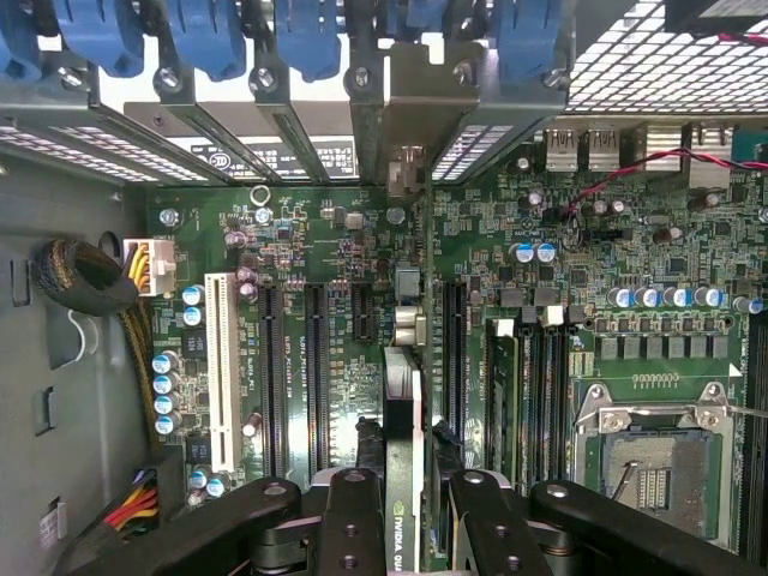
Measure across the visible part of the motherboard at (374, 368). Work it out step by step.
Physical size ≈ 26.8 cm
Edge pixels: (162, 379), (749, 350)
Size in the image = √((749 - 162)² + (379 - 350)²) = 588 px
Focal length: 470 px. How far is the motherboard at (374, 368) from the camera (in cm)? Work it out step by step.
Depth = focal length · physical size / size in the image = 470 · 26.8 / 588 = 21.4 cm
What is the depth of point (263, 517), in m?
0.090
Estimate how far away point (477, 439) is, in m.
0.217
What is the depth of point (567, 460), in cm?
21.9
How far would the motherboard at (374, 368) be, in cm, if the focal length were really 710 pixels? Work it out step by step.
Depth = focal length · physical size / size in the image = 710 · 26.8 / 588 = 32.4 cm
